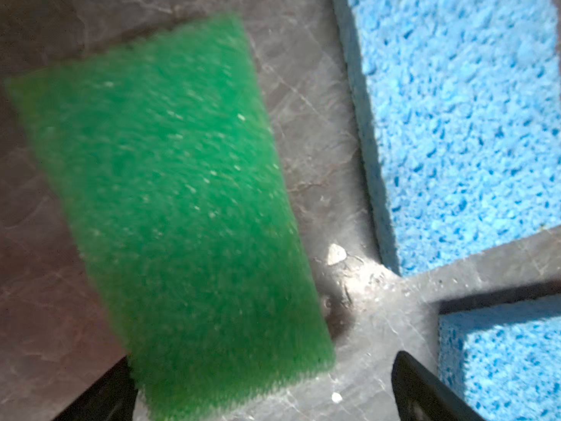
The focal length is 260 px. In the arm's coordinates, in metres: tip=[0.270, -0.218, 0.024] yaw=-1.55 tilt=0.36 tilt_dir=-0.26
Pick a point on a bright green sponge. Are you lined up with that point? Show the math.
Bright green sponge: at (171, 214)
Spot straight below the gripper: (259, 342)
Offset right in the image ≈ -0.030 m
Offset up in the image ≈ 0.054 m
Image right, in the arm's axes = (cos(yaw), sin(yaw)) = (cos(-1.55), sin(-1.55)) = (0.021, -1.000)
Image up, in the arm's axes = (-sin(yaw), cos(yaw)) = (1.000, 0.021)
Move = offset right · image right + offset up · image up = -0.030 · (0.021, -1.000) + 0.054 · (1.000, 0.021) = (0.053, 0.031) m
New position = tip + move = (0.270, -0.218) + (0.053, 0.031) = (0.323, -0.187) m
Distance to move = √(0.053² + 0.031²) = 0.061 m
Lined up (within 0.02 m)? 0.061 ≥ 0.02, so no
